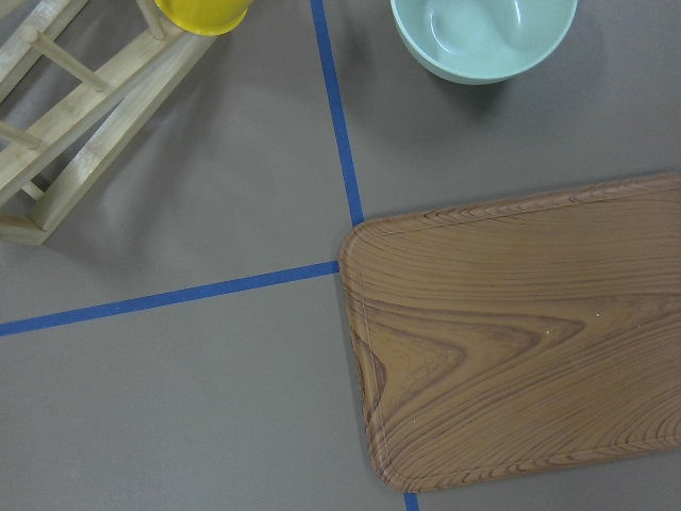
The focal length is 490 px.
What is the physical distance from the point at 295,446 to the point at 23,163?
283mm

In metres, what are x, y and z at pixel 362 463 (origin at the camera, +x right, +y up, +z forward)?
(0.017, -0.165, 0.397)

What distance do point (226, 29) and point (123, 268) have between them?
205mm

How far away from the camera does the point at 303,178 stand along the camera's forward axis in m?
0.406

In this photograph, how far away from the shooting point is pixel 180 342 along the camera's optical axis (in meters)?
0.403

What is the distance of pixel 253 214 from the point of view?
406 millimetres

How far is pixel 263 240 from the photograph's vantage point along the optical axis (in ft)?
1.329

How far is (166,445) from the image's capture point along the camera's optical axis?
1.312 ft

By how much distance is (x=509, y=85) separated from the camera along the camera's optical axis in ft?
1.337

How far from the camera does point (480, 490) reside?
39.6 centimetres

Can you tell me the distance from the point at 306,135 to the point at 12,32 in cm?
26.2

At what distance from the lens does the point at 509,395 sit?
39.0cm

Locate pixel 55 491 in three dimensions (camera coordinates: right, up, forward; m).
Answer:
(-0.231, -0.189, 0.399)

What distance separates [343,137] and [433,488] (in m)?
0.289

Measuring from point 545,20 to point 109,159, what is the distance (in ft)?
1.166

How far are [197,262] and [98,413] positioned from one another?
0.480ft

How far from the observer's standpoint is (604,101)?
1.328ft

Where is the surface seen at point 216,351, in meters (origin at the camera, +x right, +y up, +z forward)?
(-0.101, -0.076, 0.402)
